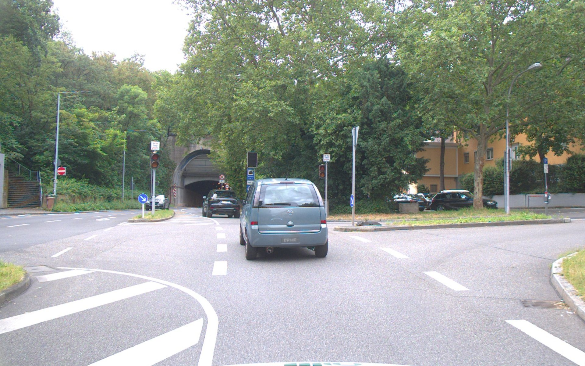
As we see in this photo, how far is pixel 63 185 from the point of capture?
40.1 metres

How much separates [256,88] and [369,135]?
10267 mm

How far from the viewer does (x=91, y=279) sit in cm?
801

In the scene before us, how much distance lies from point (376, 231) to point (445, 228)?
2.51 meters

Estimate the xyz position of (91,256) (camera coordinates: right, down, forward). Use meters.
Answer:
(-4.56, 1.61, 10.92)

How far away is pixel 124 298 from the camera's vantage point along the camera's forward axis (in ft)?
21.7

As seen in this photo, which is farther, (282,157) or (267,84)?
(282,157)

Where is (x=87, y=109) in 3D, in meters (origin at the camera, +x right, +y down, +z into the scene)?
(-20.99, -6.65, 49.14)

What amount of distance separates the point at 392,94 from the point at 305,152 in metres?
6.50

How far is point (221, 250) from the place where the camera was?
11.4 metres

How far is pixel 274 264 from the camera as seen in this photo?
9.35 m

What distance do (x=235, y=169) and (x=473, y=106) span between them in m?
23.5

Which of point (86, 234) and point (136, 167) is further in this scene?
point (136, 167)

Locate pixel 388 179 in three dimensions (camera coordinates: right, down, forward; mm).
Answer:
(5145, -32, 27725)

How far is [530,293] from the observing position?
6851 mm

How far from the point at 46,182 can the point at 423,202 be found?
30849 mm

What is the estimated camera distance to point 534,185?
139 feet

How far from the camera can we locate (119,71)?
6561cm

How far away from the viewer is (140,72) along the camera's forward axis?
64.1 meters

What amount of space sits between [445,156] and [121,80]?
41692 mm

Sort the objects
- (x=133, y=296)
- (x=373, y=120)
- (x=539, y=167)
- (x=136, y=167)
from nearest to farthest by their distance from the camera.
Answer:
(x=133, y=296) → (x=373, y=120) → (x=539, y=167) → (x=136, y=167)

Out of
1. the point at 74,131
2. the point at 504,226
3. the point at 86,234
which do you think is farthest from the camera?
the point at 74,131

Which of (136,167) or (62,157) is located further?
(136,167)
